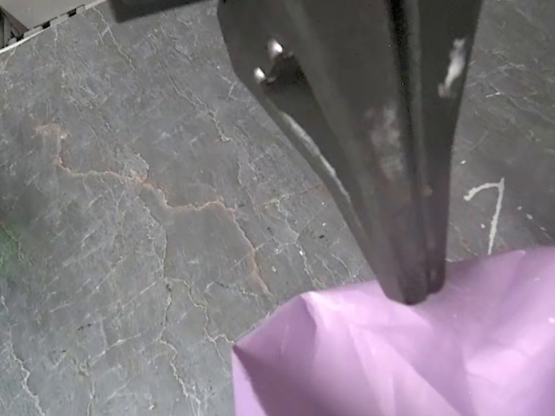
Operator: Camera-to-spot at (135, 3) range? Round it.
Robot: 11 cm
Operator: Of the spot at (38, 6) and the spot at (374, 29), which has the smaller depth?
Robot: the spot at (374, 29)
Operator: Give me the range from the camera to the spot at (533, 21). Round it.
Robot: 37 cm
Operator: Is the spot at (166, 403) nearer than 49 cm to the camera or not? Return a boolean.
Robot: true
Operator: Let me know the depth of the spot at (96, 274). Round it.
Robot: 35 cm
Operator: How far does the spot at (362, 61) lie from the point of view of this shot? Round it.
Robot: 10 cm
